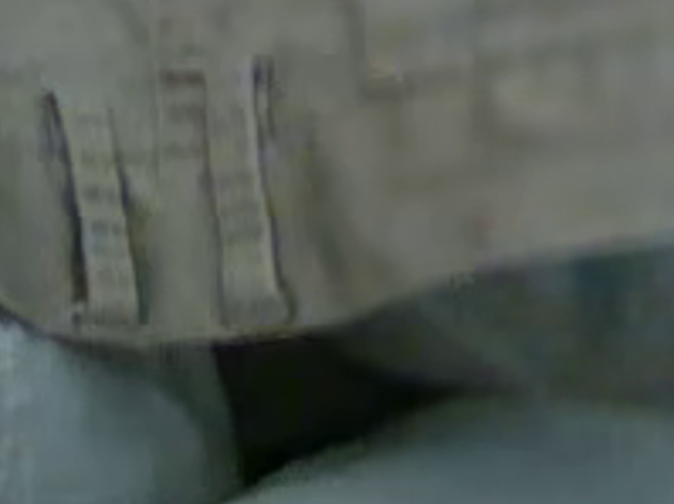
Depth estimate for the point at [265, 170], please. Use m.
0.204 metres

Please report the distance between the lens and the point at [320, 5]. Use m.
0.205 metres

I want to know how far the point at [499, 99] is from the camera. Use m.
0.186 metres

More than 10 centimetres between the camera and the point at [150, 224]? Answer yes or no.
yes

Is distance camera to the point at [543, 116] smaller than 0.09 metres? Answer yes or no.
no

